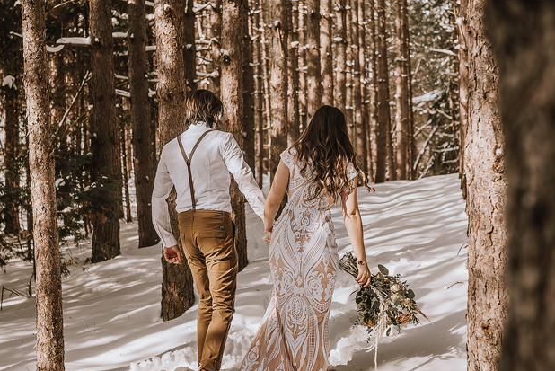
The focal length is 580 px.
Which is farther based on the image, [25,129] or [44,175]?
[25,129]

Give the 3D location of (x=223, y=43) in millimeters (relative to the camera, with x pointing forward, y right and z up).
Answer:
(8673, -825, 2154)

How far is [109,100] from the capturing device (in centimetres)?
1148

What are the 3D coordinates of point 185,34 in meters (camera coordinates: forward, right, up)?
(13.60, -2.20, 3.60)

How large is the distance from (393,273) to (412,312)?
325cm

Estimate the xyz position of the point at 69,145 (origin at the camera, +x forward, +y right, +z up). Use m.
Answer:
(11.68, -4.25, 0.81)

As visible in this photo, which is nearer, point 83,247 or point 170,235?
point 170,235

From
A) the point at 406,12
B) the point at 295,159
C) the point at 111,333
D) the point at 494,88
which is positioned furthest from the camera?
the point at 406,12

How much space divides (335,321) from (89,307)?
14.0ft

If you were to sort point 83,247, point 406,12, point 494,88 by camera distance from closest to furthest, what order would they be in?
point 494,88 < point 83,247 < point 406,12

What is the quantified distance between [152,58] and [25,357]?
44.3ft

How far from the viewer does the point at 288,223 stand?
448cm

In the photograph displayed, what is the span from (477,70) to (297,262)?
2.05 meters

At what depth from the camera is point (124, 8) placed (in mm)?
14963

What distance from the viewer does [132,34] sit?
35.6ft

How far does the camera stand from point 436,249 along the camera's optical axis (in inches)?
342

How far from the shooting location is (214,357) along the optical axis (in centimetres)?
450

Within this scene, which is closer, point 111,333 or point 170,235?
point 170,235

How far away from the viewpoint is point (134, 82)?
1135 cm

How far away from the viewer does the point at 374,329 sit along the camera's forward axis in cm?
482

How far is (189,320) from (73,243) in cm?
981

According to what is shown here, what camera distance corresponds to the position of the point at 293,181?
4.44 metres

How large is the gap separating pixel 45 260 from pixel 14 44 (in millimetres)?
8687
